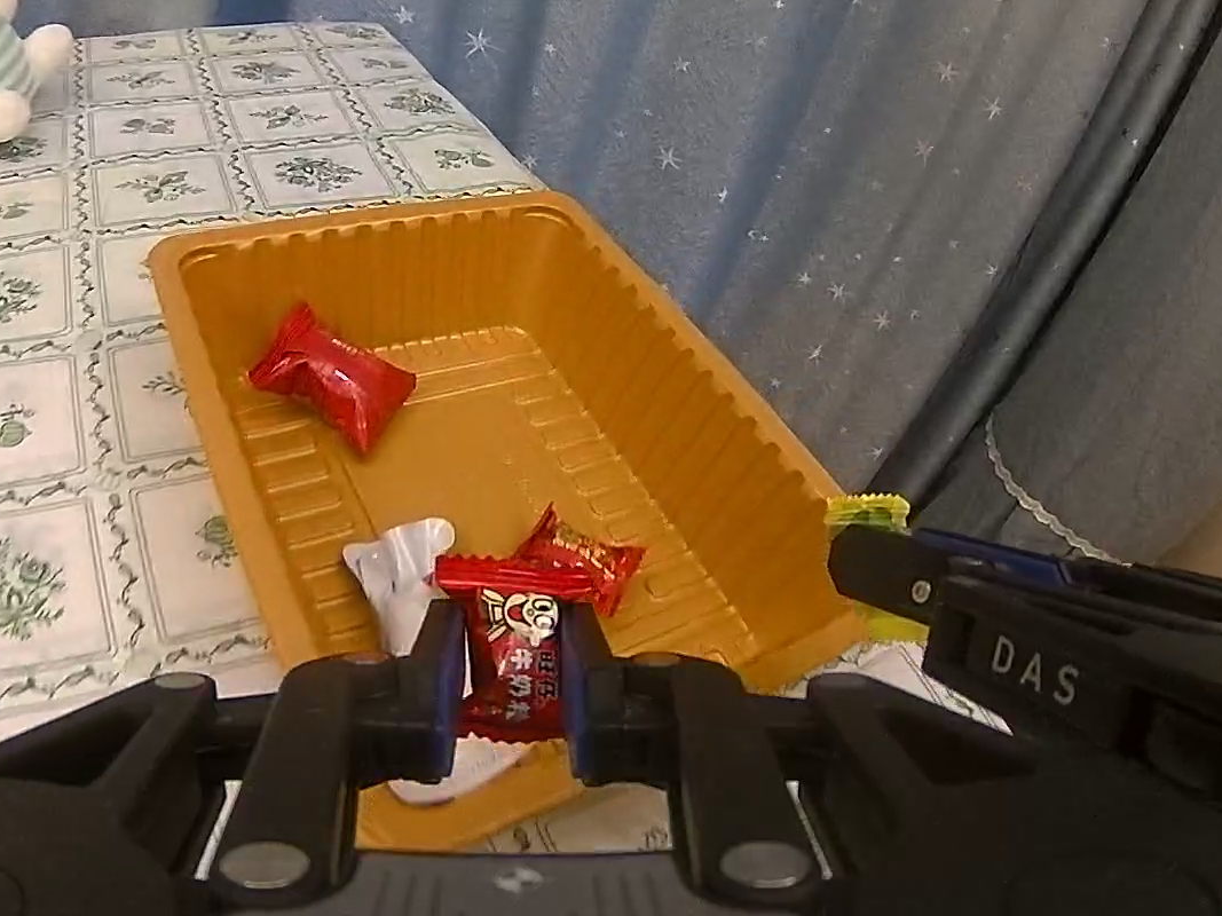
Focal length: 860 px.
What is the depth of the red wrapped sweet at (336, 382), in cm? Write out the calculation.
True size ≈ 6.1 cm
Edge pixels: (273, 340), (391, 418)
Size in the image = √((391 − 273)² + (418 − 340)²) = 141 px
Depth = focal length × true size ÷ size in the image = 860 × 6.1 ÷ 141 = 37.2 cm
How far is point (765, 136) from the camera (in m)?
0.93
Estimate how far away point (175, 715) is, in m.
0.09
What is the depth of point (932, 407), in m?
1.26
